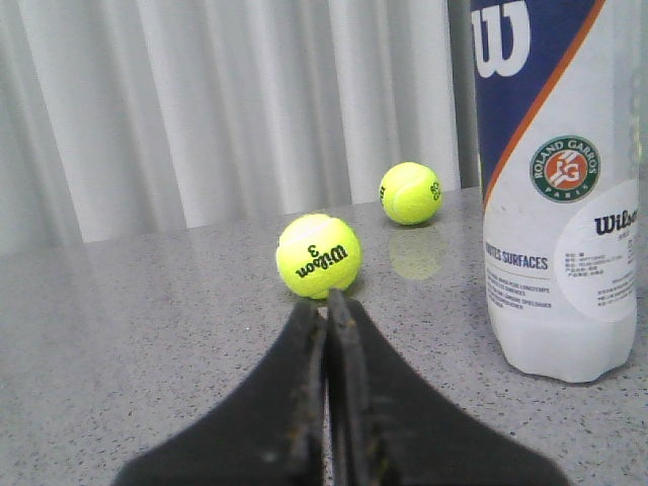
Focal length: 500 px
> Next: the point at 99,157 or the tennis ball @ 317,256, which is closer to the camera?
the tennis ball @ 317,256
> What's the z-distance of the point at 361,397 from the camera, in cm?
7.7 centimeters
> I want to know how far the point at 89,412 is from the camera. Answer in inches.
11.8 inches
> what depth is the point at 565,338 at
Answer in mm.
250 millimeters
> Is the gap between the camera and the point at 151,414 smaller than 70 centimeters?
yes
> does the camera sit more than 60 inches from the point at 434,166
no
